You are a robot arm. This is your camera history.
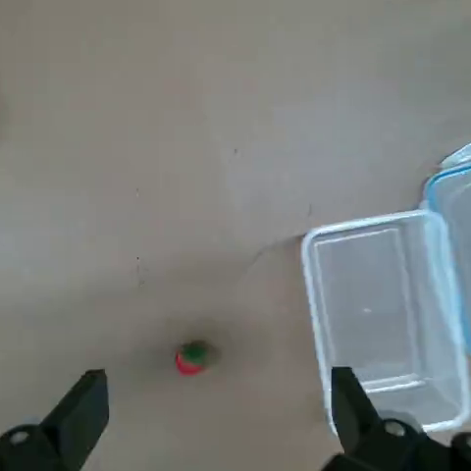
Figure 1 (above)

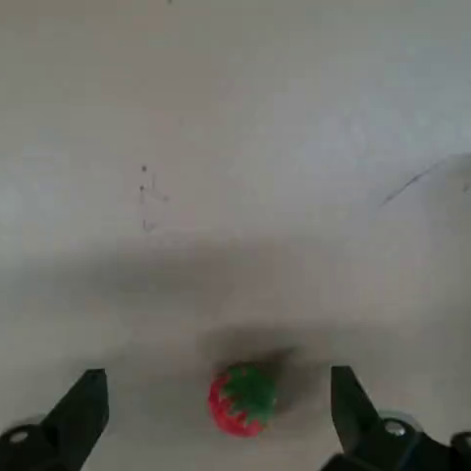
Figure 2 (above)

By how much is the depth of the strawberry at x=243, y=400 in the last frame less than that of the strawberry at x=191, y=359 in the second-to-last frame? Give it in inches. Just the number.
9.0
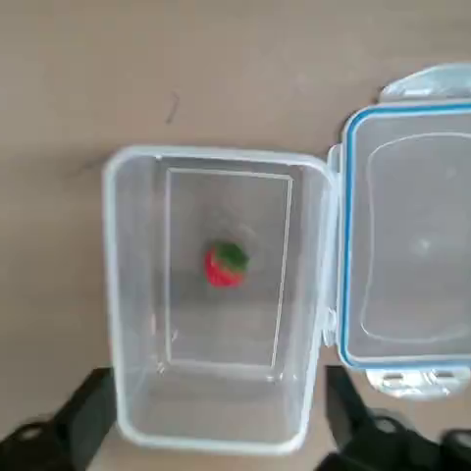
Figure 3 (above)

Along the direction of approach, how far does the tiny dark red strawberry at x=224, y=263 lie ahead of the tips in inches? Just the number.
5.0
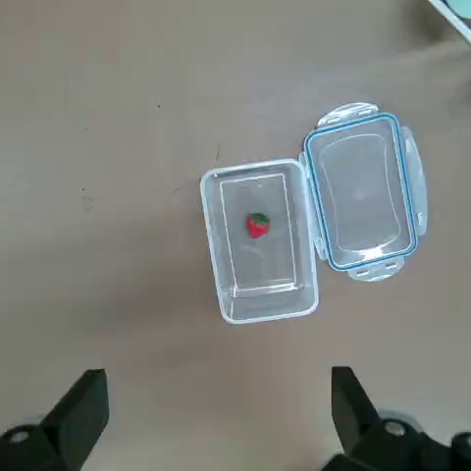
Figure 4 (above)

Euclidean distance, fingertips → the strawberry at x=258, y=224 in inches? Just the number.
14.9
